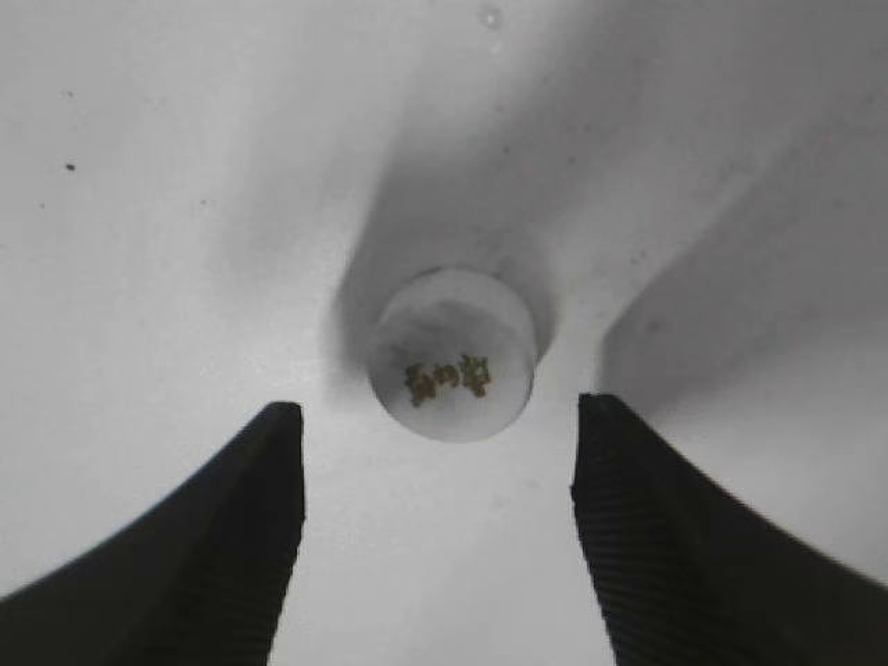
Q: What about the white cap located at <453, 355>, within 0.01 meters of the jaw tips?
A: nope
